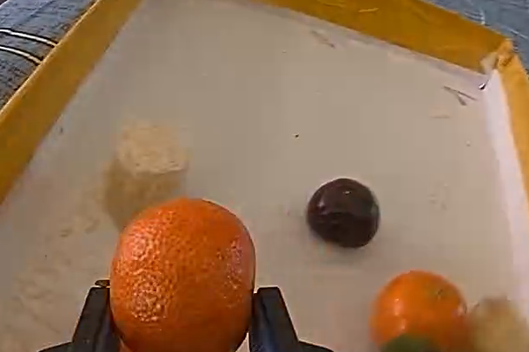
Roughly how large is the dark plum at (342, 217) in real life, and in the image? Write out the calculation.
Actual size ≈ 2.7 cm
Edges: (329, 243), (360, 182)
Apparent size = √((360 - 329)² + (243 - 182)²) = 68 px
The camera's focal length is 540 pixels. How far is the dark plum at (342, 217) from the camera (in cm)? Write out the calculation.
Depth = focal length · actual size / apparent size = 540 · 2.7 / 68 = 21.4 cm
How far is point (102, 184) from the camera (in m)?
0.211
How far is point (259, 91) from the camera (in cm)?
26.6
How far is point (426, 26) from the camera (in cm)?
29.8
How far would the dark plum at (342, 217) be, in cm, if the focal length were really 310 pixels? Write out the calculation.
Depth = focal length · actual size / apparent size = 310 · 2.7 / 68 = 12.3 cm
